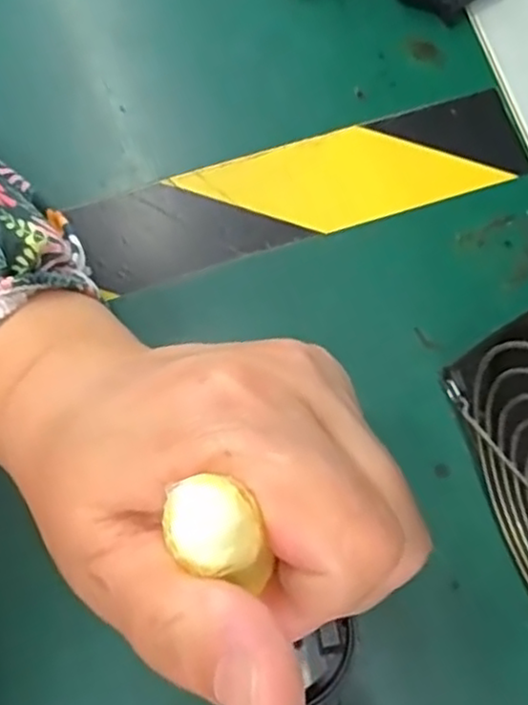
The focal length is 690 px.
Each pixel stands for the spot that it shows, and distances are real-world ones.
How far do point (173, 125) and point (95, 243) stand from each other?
57mm

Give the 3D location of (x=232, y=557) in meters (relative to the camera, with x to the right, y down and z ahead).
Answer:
(-0.005, 0.034, 0.118)

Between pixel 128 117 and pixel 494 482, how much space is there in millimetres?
193

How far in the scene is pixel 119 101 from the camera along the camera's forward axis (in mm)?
273

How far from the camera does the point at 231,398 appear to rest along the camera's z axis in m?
0.129

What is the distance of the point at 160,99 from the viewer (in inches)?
10.79

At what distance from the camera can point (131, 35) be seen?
0.281m

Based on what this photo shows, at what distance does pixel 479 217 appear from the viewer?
0.261 m

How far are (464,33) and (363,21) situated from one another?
0.042 metres

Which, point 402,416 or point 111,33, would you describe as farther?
point 111,33

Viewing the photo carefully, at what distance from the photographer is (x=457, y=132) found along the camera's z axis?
0.270 meters

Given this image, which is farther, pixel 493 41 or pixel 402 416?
pixel 493 41

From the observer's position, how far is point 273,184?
263 millimetres

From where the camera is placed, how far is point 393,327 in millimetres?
255

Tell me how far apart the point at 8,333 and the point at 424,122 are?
0.181 meters

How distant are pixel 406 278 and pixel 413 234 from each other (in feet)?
0.058

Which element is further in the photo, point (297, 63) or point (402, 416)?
point (297, 63)

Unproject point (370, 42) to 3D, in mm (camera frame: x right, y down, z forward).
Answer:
(44, -128, 279)

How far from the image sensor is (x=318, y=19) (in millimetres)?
281

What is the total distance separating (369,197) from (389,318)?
0.158 feet

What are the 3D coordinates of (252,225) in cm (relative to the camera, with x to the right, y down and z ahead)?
(-0.4, -4.9, 25.9)
